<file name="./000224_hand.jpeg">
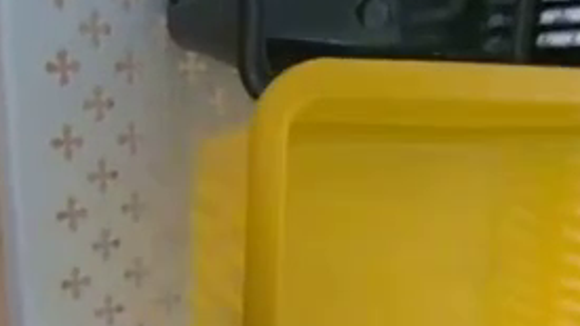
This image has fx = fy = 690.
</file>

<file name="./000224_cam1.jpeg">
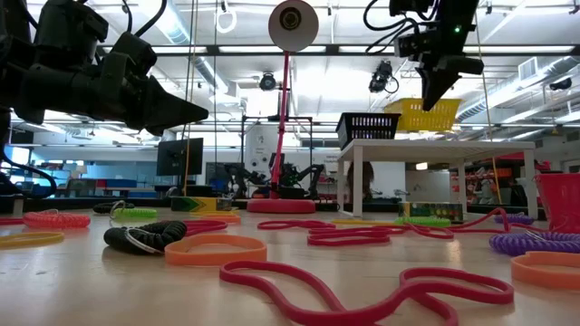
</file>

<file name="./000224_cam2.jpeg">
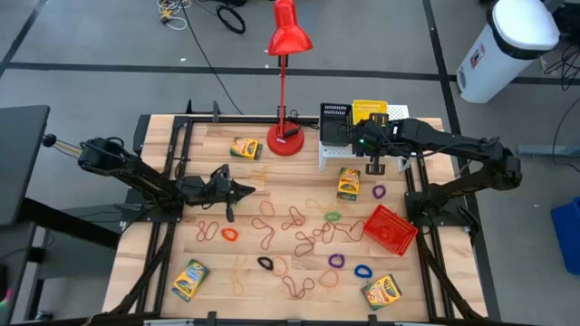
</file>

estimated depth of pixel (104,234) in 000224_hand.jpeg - 14.9 centimetres
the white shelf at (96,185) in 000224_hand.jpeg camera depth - 14.7 centimetres
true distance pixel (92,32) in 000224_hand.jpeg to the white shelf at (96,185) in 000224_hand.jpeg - 3.3 centimetres
